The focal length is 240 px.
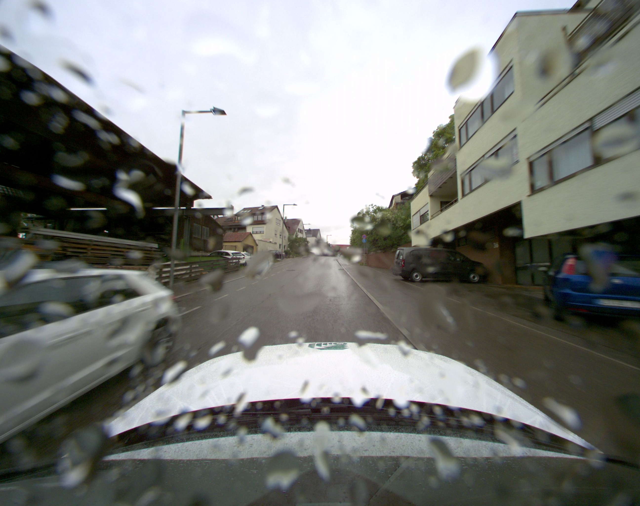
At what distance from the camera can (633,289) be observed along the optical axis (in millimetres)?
4325

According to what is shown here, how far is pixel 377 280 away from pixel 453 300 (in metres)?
5.56

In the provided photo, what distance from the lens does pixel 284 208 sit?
114 feet

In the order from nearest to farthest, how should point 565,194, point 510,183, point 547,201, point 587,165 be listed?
point 587,165 → point 565,194 → point 547,201 → point 510,183

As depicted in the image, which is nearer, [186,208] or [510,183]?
[510,183]

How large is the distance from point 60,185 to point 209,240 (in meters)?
11.2

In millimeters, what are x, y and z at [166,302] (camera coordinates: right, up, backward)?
(-2351, -748, -3564)

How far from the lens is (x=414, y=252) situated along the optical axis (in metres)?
12.5

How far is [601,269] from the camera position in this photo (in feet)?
15.0

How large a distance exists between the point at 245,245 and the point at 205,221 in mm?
7589

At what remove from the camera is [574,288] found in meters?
4.78

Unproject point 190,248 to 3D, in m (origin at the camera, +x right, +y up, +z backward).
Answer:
(-12.26, 0.23, -21.97)

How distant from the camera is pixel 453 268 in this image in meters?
12.3

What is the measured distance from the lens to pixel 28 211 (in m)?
19.0

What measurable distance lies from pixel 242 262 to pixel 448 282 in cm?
1476

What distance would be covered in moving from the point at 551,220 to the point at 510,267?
573 centimetres

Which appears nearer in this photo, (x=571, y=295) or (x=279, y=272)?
(x=571, y=295)

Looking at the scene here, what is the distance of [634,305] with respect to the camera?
168 inches

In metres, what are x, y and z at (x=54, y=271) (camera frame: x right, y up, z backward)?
(-2.98, -0.22, -2.65)

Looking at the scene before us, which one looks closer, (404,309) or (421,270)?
(404,309)

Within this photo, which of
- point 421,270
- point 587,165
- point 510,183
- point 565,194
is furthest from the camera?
point 421,270

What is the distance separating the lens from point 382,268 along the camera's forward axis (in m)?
21.6

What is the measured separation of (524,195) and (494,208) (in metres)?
1.59
